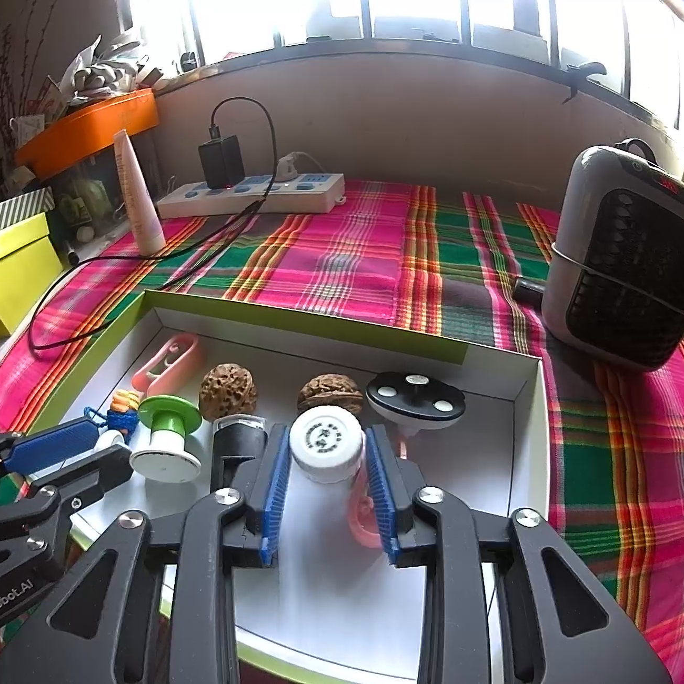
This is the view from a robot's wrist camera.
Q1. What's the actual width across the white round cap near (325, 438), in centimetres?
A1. 2.5

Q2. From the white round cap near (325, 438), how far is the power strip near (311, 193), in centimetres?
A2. 28.8

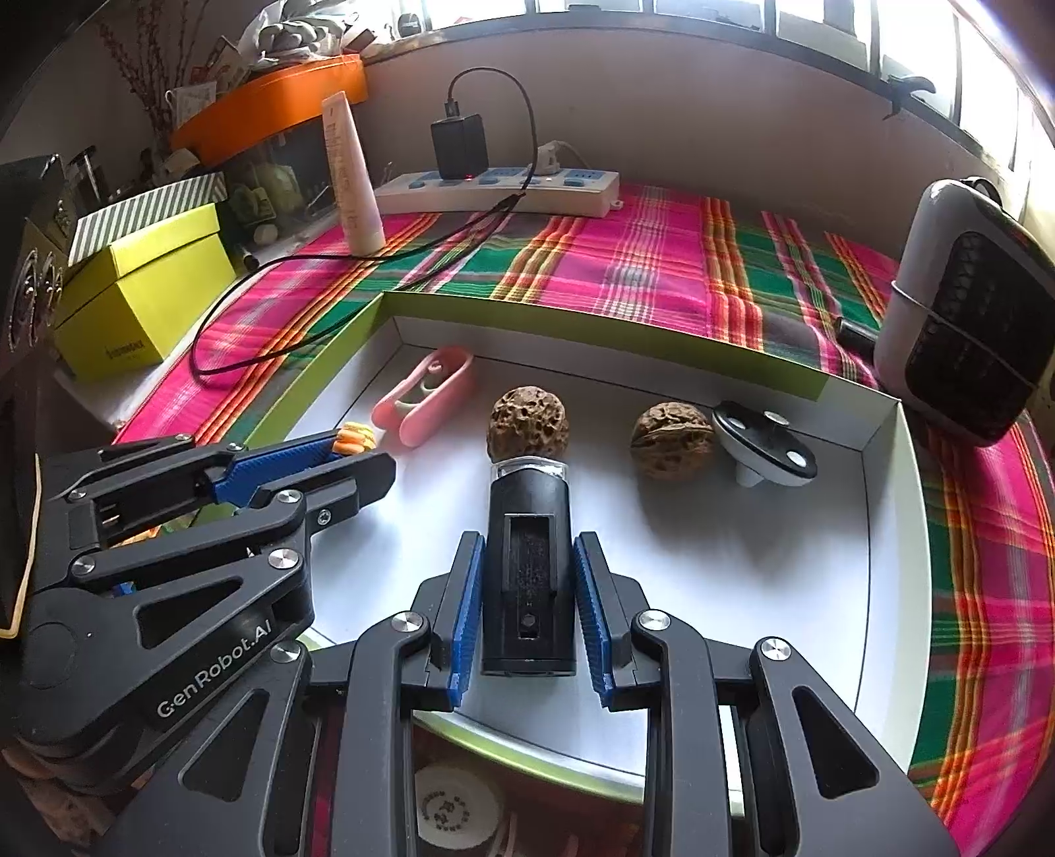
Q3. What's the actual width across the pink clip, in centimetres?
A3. 2.4

